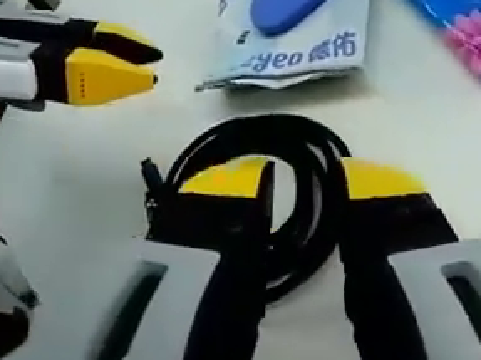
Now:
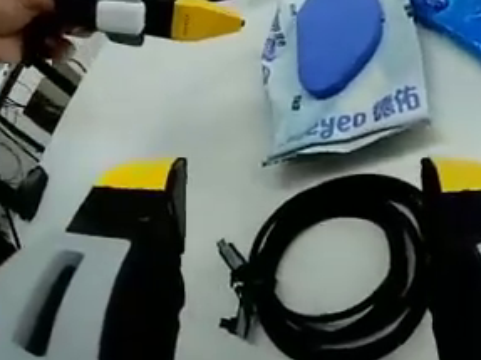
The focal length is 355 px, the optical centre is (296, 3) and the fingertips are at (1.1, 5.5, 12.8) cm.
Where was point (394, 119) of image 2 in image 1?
[327, 63]
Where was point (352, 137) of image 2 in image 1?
[284, 74]
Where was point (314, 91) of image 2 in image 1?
[261, 28]
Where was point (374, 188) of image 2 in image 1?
[295, 129]
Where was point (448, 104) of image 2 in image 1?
[386, 58]
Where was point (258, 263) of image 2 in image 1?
[172, 185]
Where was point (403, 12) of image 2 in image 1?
out of view
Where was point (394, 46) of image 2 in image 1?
out of view
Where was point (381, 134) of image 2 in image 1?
[311, 75]
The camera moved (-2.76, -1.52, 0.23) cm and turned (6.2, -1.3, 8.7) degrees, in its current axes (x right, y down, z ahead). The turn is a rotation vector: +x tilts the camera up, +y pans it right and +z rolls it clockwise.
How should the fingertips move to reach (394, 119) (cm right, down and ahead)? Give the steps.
In image 1: (327, 63)
Lens distortion: too large to triangulate
Depth ≈ 19.0 cm
Right of the camera ≈ 5.6 cm
Down from the camera ≈ 6.7 cm
Offset = (right, down, depth) - fingertips = (5.6, 6.7, 19.0) - (1.1, 5.5, 12.8) = (4.5, 1.2, 6.2) cm
Between the fingers? no
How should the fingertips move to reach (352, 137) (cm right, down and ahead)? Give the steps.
In image 1: (284, 74)
Lens distortion: too large to triangulate
Depth ≈ 19.7 cm
Right of the camera ≈ 3.3 cm
Down from the camera ≈ 7.9 cm
Offset = (right, down, depth) - fingertips = (3.3, 7.9, 19.7) - (1.1, 5.5, 12.8) = (2.2, 2.4, 6.9) cm
Between the fingers? no
